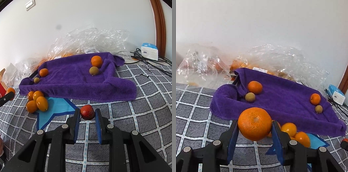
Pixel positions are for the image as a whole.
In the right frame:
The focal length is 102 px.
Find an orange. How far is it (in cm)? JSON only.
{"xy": [254, 87], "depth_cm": 26.8}
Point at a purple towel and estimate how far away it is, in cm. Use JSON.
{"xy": [281, 105], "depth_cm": 27.0}
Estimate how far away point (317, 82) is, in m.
0.45
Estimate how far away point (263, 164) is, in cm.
13.1
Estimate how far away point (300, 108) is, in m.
0.28
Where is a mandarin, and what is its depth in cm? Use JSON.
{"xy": [254, 123], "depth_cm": 10.2}
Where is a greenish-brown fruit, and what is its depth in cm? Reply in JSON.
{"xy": [250, 97], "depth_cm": 23.6}
